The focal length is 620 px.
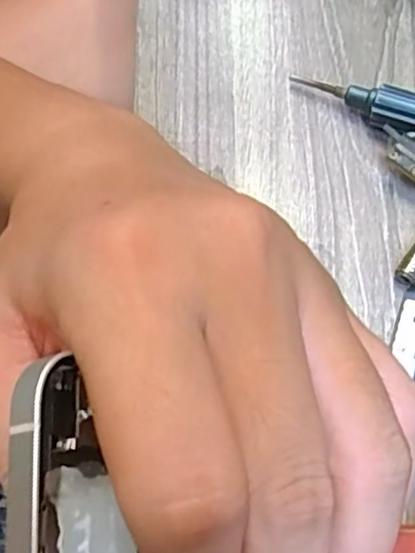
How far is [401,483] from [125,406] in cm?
6.0

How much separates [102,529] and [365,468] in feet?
0.179

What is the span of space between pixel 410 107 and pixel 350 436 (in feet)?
0.474

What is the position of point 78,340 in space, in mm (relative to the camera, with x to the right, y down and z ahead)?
(-23, 12, 117)

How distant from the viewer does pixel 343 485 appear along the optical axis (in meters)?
0.126

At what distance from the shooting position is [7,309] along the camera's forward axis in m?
0.148

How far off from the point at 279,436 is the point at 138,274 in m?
0.041

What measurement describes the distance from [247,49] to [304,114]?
38 millimetres

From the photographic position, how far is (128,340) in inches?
4.42

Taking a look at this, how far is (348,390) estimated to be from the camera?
12.8cm

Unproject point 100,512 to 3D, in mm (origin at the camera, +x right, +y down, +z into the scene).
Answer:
(-21, 48, 125)

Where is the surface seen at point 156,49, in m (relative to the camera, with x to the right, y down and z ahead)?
(-0.020, -0.092, 0.264)

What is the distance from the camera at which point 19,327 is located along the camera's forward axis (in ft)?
0.481

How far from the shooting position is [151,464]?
0.335 feet

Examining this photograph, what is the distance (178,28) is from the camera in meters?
0.267

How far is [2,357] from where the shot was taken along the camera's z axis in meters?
0.147

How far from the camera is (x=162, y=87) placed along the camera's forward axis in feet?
0.850
